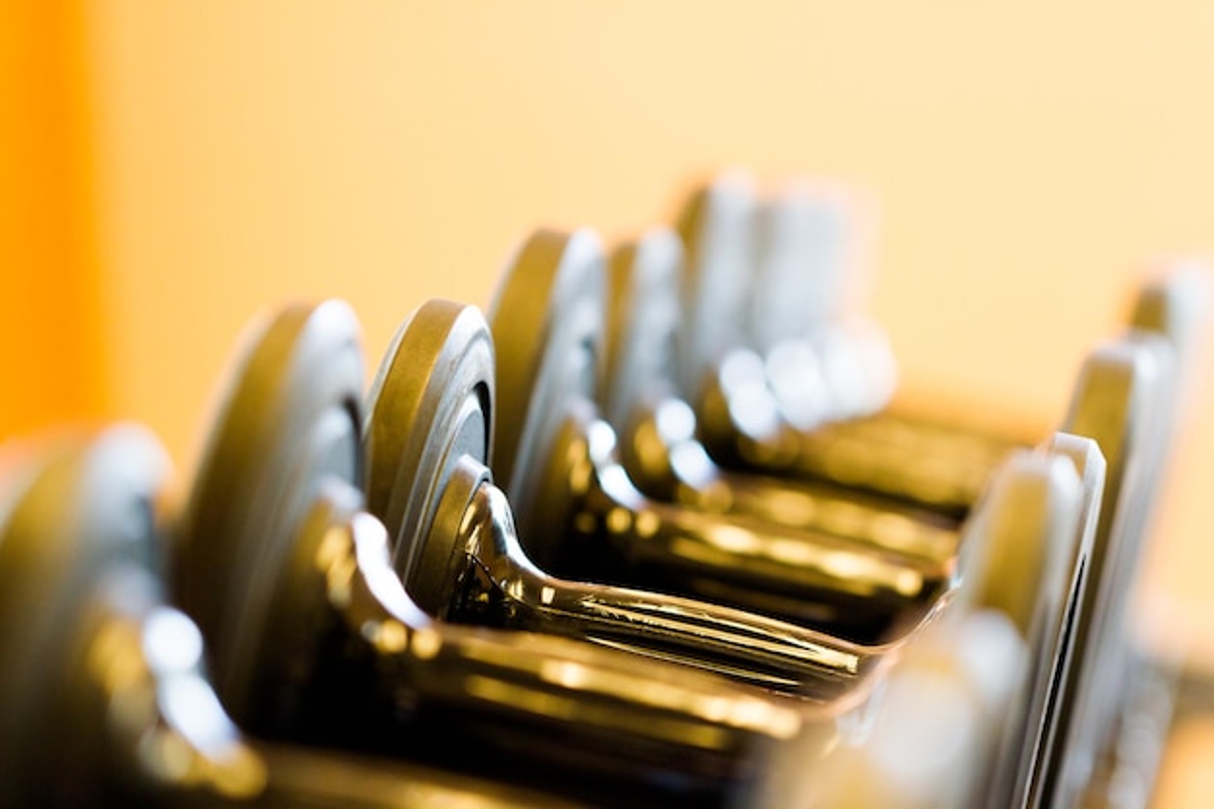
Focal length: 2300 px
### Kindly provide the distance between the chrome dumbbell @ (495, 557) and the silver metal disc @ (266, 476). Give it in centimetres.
About 15.7 cm, straight-line.

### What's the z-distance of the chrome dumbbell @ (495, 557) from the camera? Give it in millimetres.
It's about 858 mm away.

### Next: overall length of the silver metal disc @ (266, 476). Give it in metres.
Roughly 0.128 m.

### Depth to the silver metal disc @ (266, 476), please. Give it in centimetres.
Somewhere near 71.9 cm.

